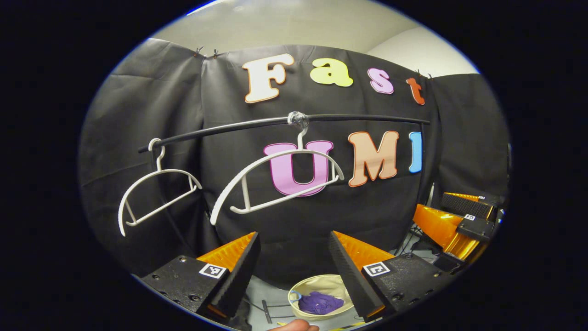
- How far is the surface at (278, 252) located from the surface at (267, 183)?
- 445 millimeters.
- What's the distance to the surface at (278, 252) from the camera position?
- 672 millimeters.
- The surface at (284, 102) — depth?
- 606 millimeters.
